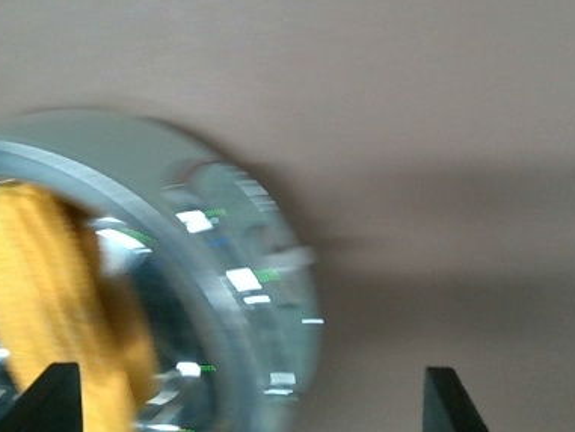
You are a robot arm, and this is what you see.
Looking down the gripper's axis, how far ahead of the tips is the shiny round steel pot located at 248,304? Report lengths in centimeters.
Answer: 7.2 centimetres
